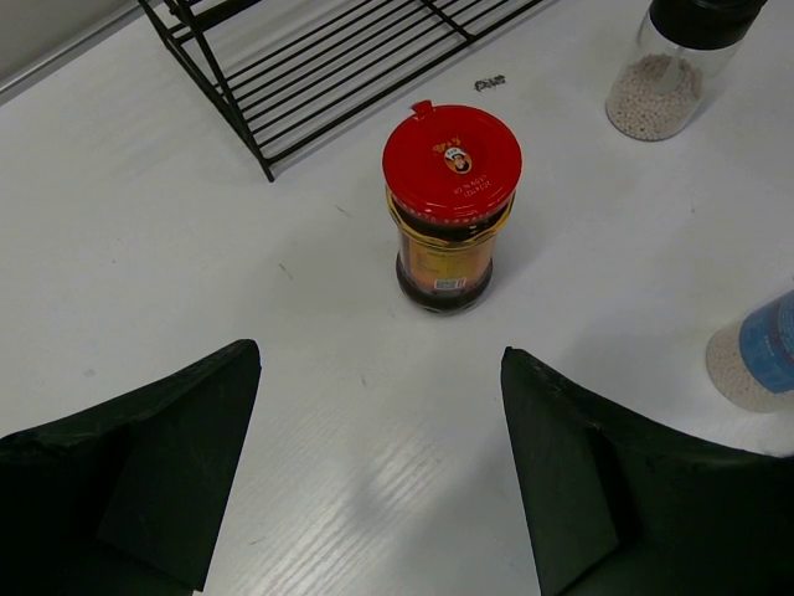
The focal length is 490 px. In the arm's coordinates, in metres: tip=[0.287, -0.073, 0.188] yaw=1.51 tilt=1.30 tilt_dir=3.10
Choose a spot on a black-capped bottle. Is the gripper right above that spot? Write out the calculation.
Black-capped bottle: pixel (676, 62)
Going straight down, the gripper lands at: (408, 442)
Error right in the image ≈ 0.186 m
Error up in the image ≈ 0.234 m
Image right, in the arm's axes = (cos(yaw), sin(yaw)) = (cos(1.51), sin(1.51)) = (0.061, 0.998)
Image up, in the arm's axes = (-sin(yaw), cos(yaw)) = (-0.998, 0.061)
Move = error right × image right + error up × image up = 0.186 × (0.061, 0.998) + 0.234 × (-0.998, 0.061) = (-0.222, 0.200) m
Target = tip + move = (0.287, -0.073) + (-0.222, 0.200) = (0.065, 0.127) m
Length of the move = √((-0.222)² + 0.200²) = 0.299 m
Lined up (within 0.02 m)? 0.299 ≥ 0.02, so no
